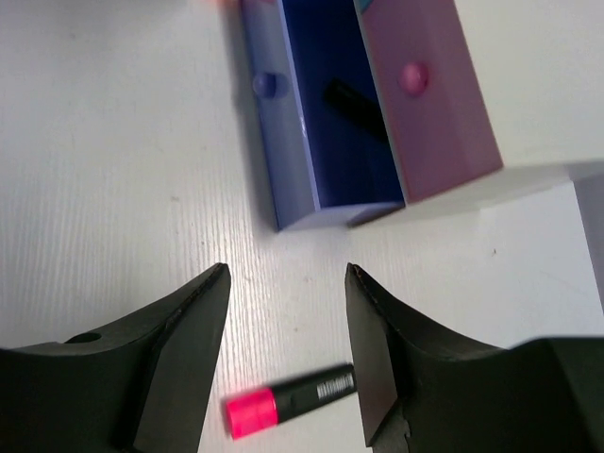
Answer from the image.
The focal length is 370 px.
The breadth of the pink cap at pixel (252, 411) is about 1.3 inches.
